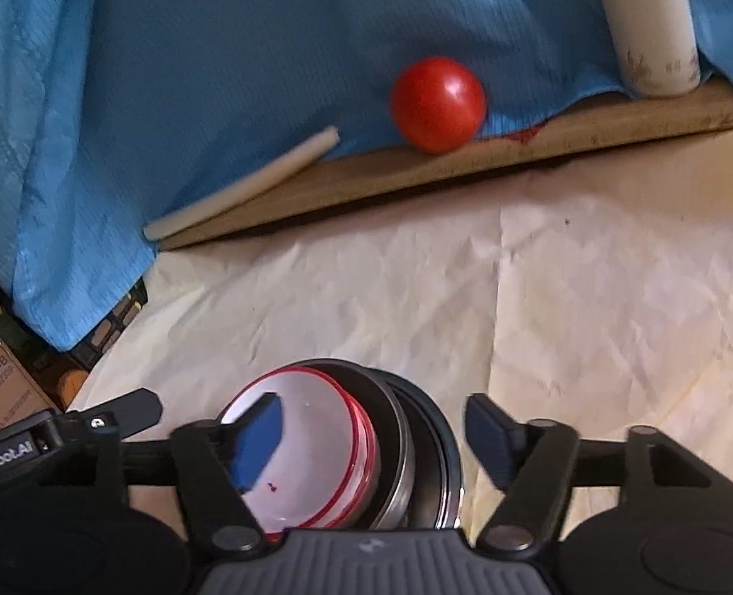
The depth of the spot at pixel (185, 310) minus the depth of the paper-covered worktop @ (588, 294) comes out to 203 millimeters.
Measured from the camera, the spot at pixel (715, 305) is 210 millimeters away.
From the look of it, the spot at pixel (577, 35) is 285 millimeters from the camera.
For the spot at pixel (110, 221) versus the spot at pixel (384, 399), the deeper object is the spot at pixel (110, 221).
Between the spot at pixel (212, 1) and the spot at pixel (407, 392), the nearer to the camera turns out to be the spot at pixel (407, 392).
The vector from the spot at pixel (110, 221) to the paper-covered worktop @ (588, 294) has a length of 443 millimeters.
